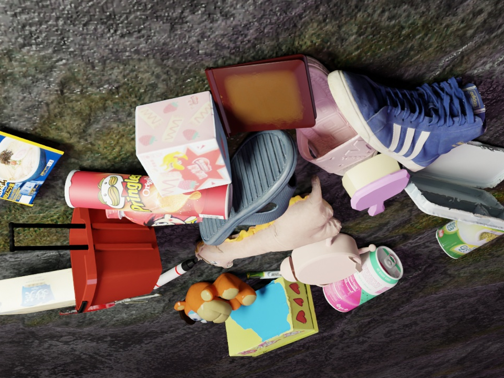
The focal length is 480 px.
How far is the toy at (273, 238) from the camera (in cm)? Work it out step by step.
Edge pixels: (196, 256), (320, 183)
Physical size parallel to the image plane: about 24.4 cm
Size in pixels = sqrt((320 - 196)^2 + (256 - 183)^2) = 144 px
Depth = focal length * physical size / size in pixels = 480 * 24.4 / 144 = 81.3 cm
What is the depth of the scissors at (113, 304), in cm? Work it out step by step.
Edge pixels: (59, 313), (161, 295)
Physical size parallel to the image plane: about 20.1 cm
Size in pixels = sqrt((161 - 59)^2 + (313 - 295)^2) = 104 px
Depth = focal length * physical size / size in pixels = 480 * 20.1 / 104 = 92.8 cm
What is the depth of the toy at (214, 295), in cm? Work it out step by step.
Edge pixels: (183, 318), (242, 280)
Physical size parallel to the image plane: about 14.7 cm
Size in pixels = sqrt((242 - 183)^2 + (318 - 280)^2) = 70 px
Depth = focal length * physical size / size in pixels = 480 * 14.7 / 70 = 100.8 cm
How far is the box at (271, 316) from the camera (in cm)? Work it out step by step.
Edge pixels: (226, 333), (312, 300)
Physical size parallel to the image plane: about 20.3 cm
Size in pixels = sqrt((312 - 226)^2 + (333 - 300)^2) = 92 px
Depth = focal length * physical size / size in pixels = 480 * 20.3 / 92 = 105.9 cm
